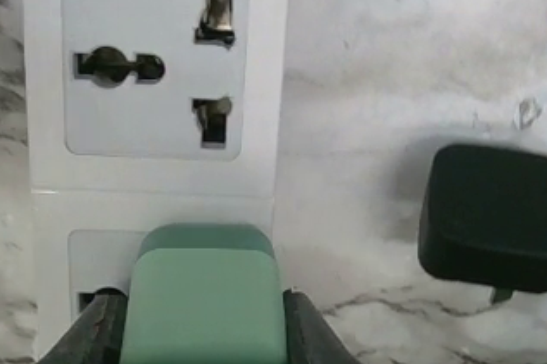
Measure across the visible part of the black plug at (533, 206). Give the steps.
Real size ≈ 3.5 cm
Opposite edges: (516, 290), (544, 155)
Size in pixels = sqrt((544 - 516)^2 + (290 - 155)^2) = 138 px
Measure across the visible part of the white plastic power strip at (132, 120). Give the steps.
Real size ≈ 4.7 cm
Opposite edges: (29, 124), (277, 116)
Size in pixels = sqrt((277 - 29)^2 + (124 - 116)^2) = 248 px
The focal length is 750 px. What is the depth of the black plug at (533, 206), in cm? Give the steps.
Depth = focal length * real size / size in pixels = 750 * 3.5 / 138 = 19.0 cm
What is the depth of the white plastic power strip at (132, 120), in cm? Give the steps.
Depth = focal length * real size / size in pixels = 750 * 4.7 / 248 = 14.2 cm
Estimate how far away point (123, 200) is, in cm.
14.8
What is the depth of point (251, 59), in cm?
13.9
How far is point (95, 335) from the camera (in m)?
0.117
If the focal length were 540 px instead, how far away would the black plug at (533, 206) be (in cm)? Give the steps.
Depth = focal length * real size / size in pixels = 540 * 3.5 / 138 = 13.7 cm
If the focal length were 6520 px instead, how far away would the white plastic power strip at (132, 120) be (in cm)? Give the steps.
Depth = focal length * real size / size in pixels = 6520 * 4.7 / 248 = 123.6 cm
